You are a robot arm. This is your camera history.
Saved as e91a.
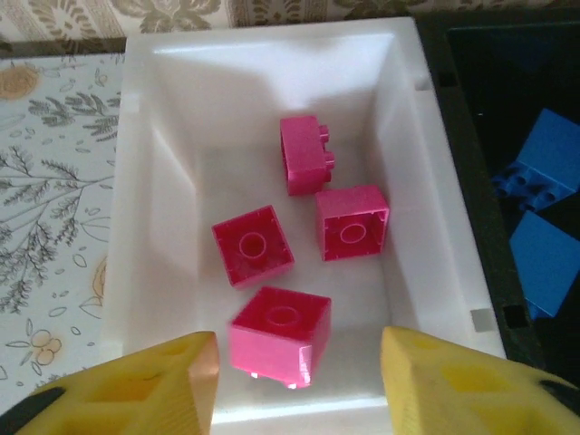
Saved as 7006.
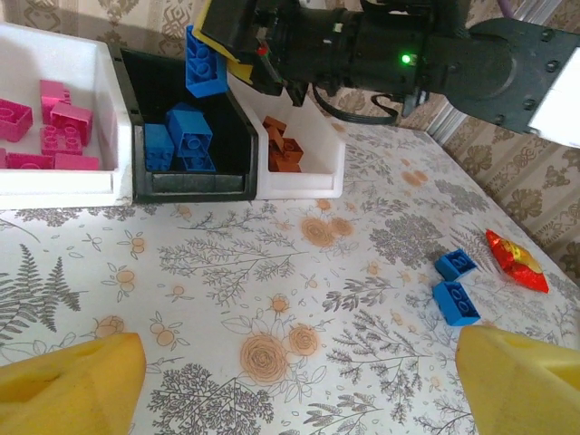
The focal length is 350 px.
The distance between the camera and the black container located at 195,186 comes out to 33.0 cm.
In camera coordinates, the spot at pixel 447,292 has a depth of 40.2 cm.
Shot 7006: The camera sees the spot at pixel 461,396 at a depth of 33.6 cm.
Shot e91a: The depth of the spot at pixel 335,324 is 18.0 cm.
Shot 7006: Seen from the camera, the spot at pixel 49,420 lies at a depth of 6.0 cm.
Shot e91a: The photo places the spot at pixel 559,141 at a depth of 17.8 cm.
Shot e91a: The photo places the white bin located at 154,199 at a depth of 13.5 cm.
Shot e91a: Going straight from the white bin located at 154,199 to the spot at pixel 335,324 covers 10.7 cm.
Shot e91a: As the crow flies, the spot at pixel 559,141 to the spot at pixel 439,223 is 11.1 cm.
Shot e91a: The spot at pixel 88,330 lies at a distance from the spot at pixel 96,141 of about 11.2 cm.
